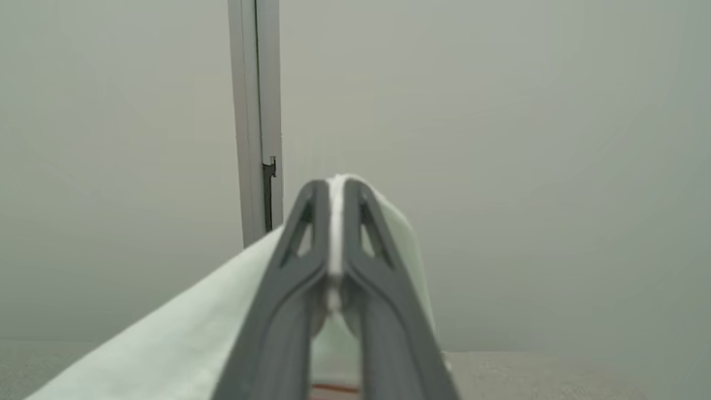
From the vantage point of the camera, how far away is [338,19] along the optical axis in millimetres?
624

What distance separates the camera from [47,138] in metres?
0.70

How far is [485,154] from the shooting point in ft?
2.26

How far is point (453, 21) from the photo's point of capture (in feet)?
2.04

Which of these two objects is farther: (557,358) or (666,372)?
(666,372)

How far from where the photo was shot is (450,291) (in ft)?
2.56

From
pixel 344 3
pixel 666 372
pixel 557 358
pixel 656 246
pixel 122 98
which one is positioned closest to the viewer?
pixel 557 358

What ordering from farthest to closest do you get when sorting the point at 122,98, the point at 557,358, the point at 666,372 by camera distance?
the point at 666,372 → the point at 122,98 → the point at 557,358

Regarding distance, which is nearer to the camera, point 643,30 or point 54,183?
point 643,30

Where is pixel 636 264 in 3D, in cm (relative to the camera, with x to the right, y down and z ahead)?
(43.9, 10.0, 75.2)

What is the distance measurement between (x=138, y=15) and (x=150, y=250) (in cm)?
36.7

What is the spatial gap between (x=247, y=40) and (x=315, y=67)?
101mm

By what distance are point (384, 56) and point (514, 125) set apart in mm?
210

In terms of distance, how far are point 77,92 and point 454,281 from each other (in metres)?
0.64

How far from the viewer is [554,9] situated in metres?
0.61

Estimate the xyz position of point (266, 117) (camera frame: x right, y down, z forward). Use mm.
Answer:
(-130, -122, 683)

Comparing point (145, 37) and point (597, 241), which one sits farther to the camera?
point (597, 241)

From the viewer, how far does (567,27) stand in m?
0.62

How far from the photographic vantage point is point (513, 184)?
706mm

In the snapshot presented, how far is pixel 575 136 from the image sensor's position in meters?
0.68

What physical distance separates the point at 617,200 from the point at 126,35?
75.0 cm

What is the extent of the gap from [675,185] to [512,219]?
239mm

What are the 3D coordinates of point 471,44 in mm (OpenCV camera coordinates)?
(156, -212, 631)
